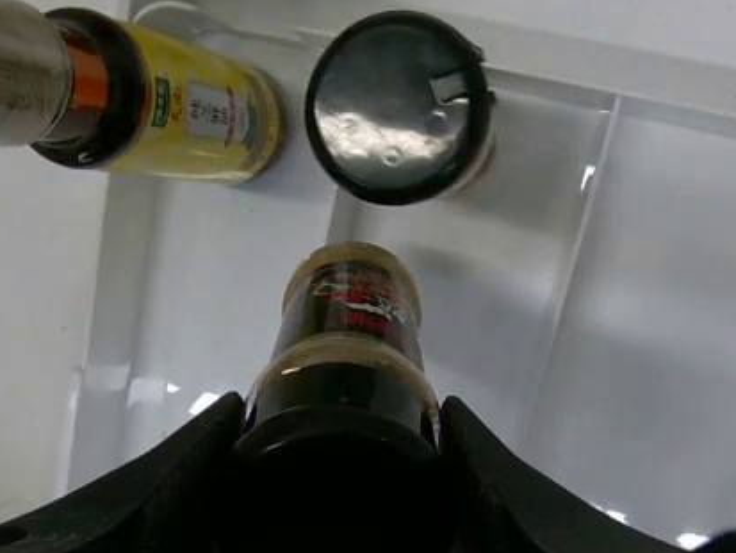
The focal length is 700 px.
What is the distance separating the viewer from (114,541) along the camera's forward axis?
74 mm

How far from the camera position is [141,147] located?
0.175m

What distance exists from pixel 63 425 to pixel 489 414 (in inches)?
7.34

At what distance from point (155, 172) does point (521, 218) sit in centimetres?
12.7

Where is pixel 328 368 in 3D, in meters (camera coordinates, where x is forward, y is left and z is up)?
(0.121, 0.007, -0.016)

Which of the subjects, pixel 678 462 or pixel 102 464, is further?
pixel 102 464

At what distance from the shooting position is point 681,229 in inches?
9.53

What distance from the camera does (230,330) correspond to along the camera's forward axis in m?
0.280

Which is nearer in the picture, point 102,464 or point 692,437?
point 692,437

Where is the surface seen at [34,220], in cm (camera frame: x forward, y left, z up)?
(29.5, 14.0, 2.3)

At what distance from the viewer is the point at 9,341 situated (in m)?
0.305

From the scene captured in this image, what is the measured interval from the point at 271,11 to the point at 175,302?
0.385 ft

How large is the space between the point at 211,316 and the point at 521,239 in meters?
0.125

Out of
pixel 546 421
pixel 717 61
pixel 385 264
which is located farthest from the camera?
pixel 546 421

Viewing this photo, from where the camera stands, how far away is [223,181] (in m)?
0.243

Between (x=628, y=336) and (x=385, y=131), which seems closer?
(x=385, y=131)

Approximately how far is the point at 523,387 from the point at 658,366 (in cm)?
4.8

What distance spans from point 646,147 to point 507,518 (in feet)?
0.633

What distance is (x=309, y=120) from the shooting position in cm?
15.7

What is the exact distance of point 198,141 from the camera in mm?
198

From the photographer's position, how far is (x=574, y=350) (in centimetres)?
25.4

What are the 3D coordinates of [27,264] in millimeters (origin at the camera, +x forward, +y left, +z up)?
(299, 146, 5)

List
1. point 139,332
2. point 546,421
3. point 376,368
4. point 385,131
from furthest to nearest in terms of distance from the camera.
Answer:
point 139,332 > point 546,421 > point 385,131 > point 376,368
